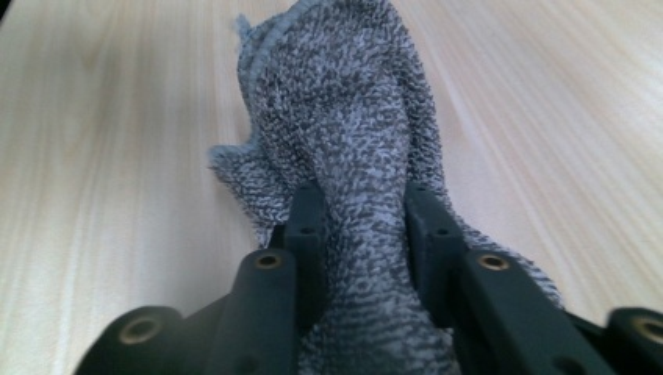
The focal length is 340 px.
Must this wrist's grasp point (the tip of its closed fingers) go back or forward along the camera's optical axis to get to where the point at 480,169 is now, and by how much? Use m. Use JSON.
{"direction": "forward", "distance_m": 0.037}

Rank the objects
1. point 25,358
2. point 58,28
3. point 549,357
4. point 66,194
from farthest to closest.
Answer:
point 58,28 → point 66,194 → point 25,358 → point 549,357

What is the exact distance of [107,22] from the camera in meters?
0.241

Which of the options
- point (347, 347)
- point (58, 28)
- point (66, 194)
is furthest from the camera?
point (58, 28)

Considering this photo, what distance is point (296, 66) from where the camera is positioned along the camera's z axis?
8.6 centimetres

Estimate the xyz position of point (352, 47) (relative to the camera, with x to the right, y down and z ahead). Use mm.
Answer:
(5, -35, 85)

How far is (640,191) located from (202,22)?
10.21 inches

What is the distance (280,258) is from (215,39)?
197mm

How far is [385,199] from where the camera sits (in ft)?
0.262

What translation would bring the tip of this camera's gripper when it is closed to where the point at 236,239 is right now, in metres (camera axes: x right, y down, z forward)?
(-0.048, 0.015, 0.029)

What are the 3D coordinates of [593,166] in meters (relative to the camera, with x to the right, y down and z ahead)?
(0.114, -0.009, 0.146)

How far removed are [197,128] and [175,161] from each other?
0.022 m

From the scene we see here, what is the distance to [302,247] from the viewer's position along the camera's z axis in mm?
71

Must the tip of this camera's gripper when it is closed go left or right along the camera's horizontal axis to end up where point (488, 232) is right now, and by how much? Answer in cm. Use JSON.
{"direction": "right", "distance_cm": 5.3}

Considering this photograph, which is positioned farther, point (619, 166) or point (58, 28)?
point (58, 28)

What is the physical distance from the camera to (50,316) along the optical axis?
0.133 meters

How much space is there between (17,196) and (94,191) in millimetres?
40

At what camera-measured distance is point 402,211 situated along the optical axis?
8.2 cm

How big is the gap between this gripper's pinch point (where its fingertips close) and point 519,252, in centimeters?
6.8

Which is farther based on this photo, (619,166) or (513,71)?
(513,71)

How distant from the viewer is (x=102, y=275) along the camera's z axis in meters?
0.139

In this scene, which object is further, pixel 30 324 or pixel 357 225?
pixel 30 324

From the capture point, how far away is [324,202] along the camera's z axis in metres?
0.084

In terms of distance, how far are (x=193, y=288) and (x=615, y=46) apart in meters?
0.244

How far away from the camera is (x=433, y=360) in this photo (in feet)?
0.211

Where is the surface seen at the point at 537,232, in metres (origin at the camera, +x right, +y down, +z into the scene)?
(0.081, 0.018, 0.132)

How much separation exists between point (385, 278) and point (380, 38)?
5.9 cm
